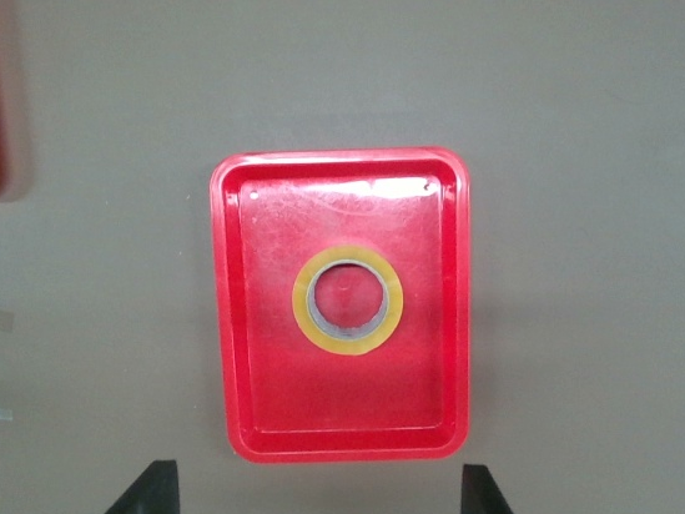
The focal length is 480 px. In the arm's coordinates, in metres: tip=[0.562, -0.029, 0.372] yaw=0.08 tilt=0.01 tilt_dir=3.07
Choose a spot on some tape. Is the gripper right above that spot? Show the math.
Tape: pixel (341, 341)
Spot straight below the gripper: (347, 315)
Gap right in the image ≈ -0.006 m
Gap up in the image ≈ -0.019 m
Image right, in the arm's axes = (cos(yaw), sin(yaw)) = (cos(0.08), sin(0.08)) = (0.997, 0.080)
Image up, in the arm's axes = (-sin(yaw), cos(yaw)) = (-0.080, 0.997)
Move = gap right × image right + gap up × image up = -0.006 × (0.997, 0.080) + (-0.019) × (-0.080, 0.997) = (-0.004, -0.019) m
New position = tip + move = (0.562, -0.029) + (-0.004, -0.019) = (0.558, -0.048) m
Distance to move = √((-0.004)² + (-0.019)²) = 0.019 m
Lined up (within 0.02 m)? 0.019 < 0.02, so yes
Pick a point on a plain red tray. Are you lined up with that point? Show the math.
Plain red tray: pixel (307, 403)
Spot straight below the gripper: (347, 315)
Gap right in the image ≈ -0.047 m
Gap up in the image ≈ -0.101 m
Image right, in the arm's axes = (cos(yaw), sin(yaw)) = (cos(0.08), sin(0.08)) = (0.997, 0.080)
Image up, in the arm's axes = (-sin(yaw), cos(yaw)) = (-0.080, 0.997)
Move = gap right × image right + gap up × image up = -0.047 × (0.997, 0.080) + (-0.101) × (-0.080, 0.997) = (-0.039, -0.104) m
New position = tip + move = (0.562, -0.029) + (-0.039, -0.104) = (0.523, -0.133) m
Distance to move = √((-0.039)² + (-0.104)²) = 0.111 m
Lined up (within 0.02 m)? 0.111 ≥ 0.02, so no
